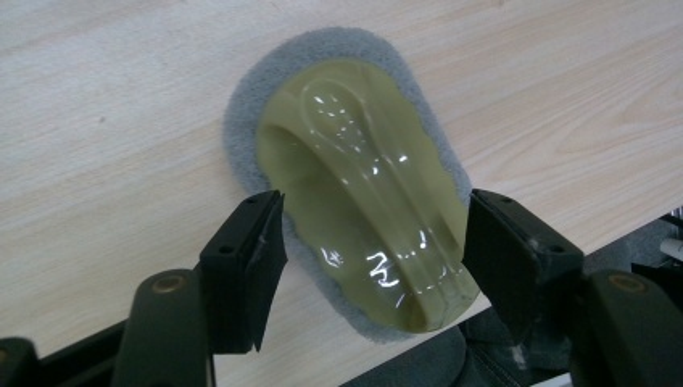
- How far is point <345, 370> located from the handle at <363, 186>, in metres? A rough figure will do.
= 0.13
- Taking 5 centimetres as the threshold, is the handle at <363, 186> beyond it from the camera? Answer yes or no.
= yes
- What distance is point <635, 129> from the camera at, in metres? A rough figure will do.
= 0.19
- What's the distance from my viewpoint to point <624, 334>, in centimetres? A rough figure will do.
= 5
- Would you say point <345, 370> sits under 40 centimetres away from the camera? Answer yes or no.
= yes
